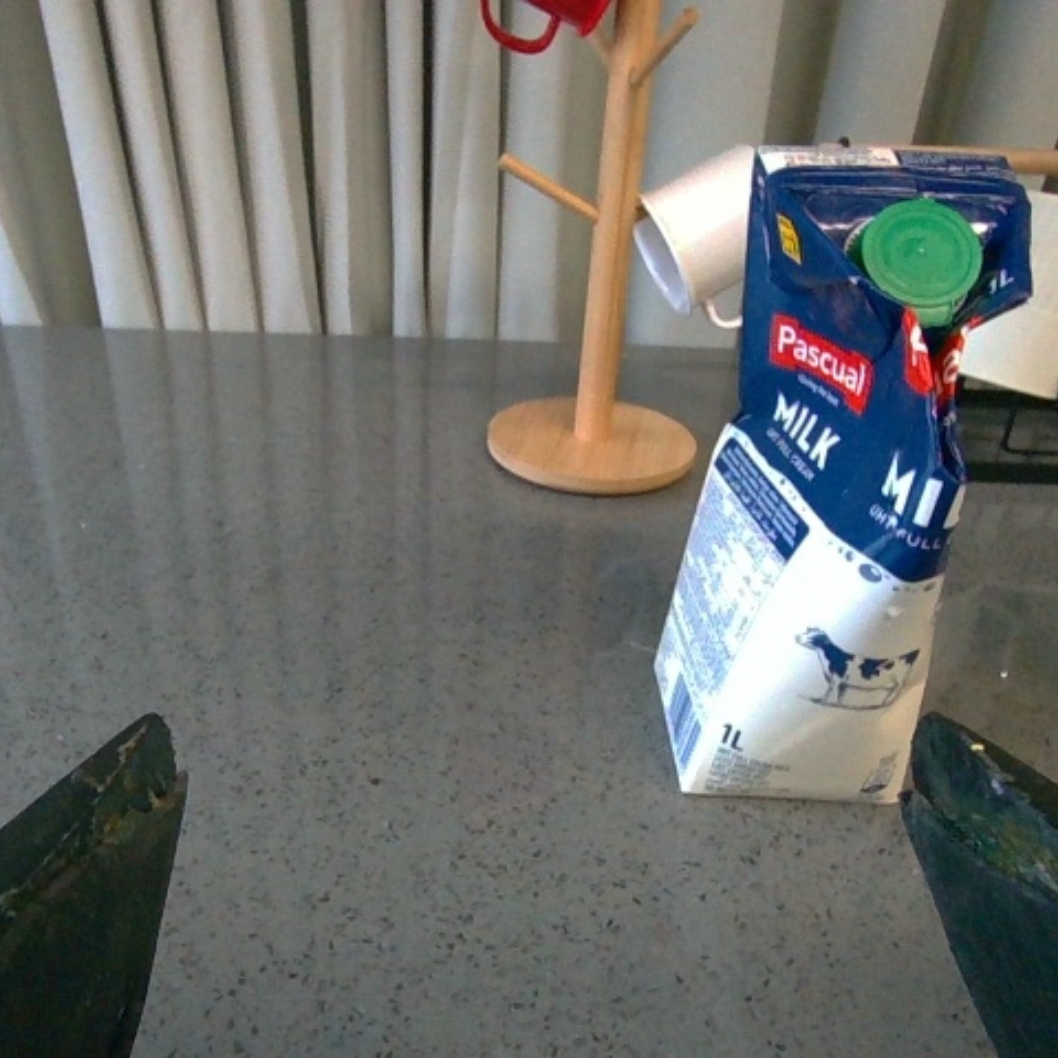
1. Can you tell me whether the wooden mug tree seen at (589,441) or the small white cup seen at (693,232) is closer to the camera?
small white cup
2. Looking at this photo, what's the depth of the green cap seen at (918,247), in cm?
21.9
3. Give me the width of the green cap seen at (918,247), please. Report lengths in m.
0.030
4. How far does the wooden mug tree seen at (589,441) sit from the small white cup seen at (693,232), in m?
0.133
